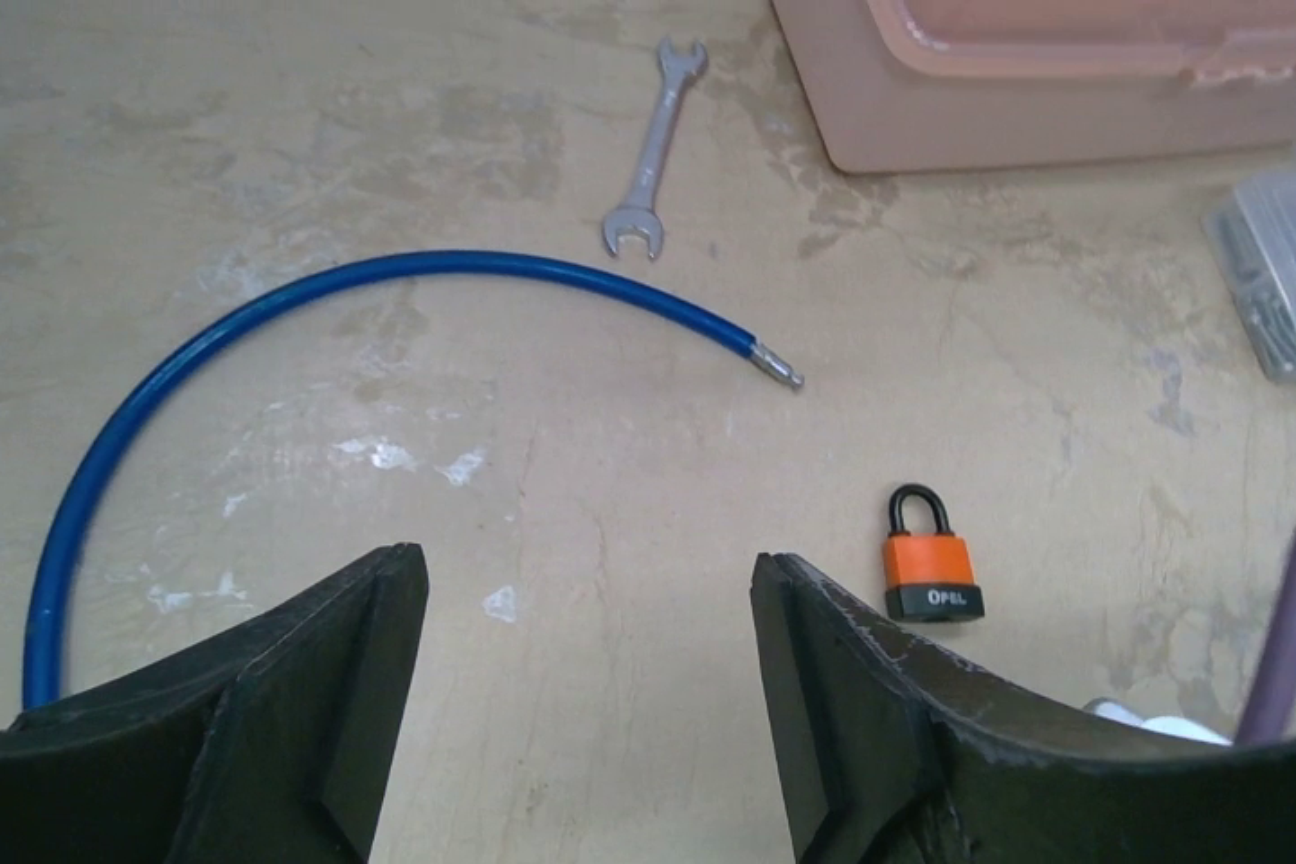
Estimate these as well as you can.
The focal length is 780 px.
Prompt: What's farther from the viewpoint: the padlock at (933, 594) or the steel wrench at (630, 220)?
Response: steel wrench

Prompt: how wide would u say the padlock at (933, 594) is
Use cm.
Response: 4.2

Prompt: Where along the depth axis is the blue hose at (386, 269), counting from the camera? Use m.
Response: 0.406

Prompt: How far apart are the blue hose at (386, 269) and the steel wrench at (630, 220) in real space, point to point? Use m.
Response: 0.138

